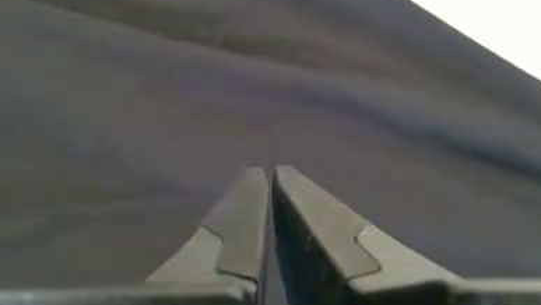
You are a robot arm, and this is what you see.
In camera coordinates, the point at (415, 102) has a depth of 24 cm.
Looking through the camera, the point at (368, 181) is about 22 cm away.
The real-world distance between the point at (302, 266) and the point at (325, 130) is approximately 14 cm.
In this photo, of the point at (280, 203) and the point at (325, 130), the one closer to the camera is the point at (280, 203).
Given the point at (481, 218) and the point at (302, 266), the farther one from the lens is the point at (481, 218).
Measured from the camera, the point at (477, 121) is 25 cm away.
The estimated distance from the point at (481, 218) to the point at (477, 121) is 5 cm.
